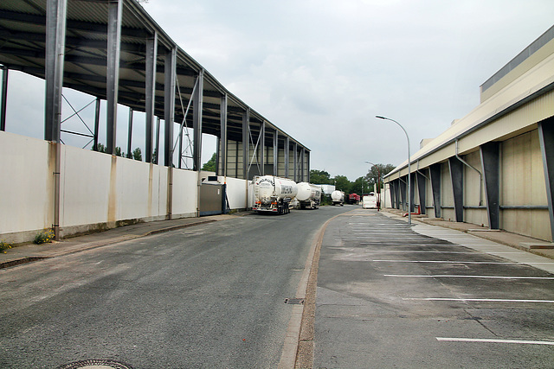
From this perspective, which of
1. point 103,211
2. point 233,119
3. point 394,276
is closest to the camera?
point 394,276

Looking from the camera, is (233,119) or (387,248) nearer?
(387,248)

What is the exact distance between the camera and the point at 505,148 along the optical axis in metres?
16.8

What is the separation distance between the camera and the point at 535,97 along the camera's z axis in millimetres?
11961

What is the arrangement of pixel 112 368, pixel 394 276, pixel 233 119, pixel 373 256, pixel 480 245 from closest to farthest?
pixel 112 368 → pixel 394 276 → pixel 373 256 → pixel 480 245 → pixel 233 119

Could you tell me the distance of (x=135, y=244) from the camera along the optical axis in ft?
42.2

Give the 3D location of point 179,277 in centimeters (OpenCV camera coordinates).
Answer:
(-211, 202, 813)

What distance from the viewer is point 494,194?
17141 millimetres

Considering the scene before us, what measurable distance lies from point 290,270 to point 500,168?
1293 centimetres

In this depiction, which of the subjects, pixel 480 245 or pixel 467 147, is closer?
pixel 480 245

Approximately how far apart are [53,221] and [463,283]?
12622mm

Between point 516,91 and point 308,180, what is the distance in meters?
55.9

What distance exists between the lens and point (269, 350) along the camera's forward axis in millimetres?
4426

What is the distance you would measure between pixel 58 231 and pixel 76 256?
304cm

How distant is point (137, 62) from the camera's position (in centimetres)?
2619

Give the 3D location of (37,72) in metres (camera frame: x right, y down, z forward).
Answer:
(-17.32, -8.15, 27.19)

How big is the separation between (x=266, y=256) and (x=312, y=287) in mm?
3849

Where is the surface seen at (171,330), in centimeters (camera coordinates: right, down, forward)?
(-139, 194, 497)

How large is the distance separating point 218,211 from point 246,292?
2457 centimetres

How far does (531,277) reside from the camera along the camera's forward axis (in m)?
8.25

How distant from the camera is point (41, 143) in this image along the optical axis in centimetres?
1237

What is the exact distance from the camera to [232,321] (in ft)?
17.7
